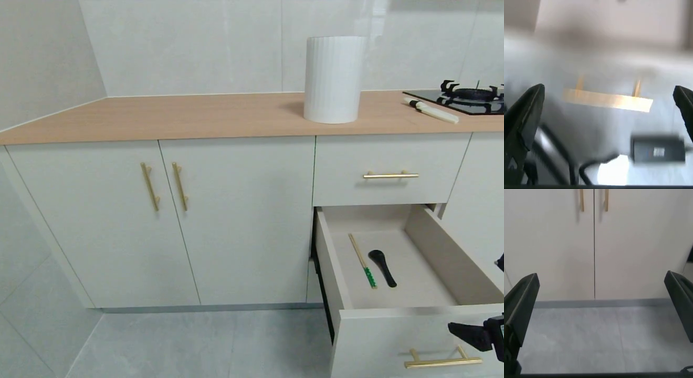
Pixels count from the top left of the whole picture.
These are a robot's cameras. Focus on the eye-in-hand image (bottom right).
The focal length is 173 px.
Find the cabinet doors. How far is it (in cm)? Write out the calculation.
Location: (633, 236)
Edge pixels: (594, 244), (692, 244)
Size in pixels = 692 − 594 = 98 px
True size ≈ 40.2 cm
Depth = focal length × true size / size in pixels = 173 × 40.2 / 98 = 71.0 cm
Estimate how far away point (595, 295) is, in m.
0.896
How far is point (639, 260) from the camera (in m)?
0.749
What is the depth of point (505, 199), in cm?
57.8
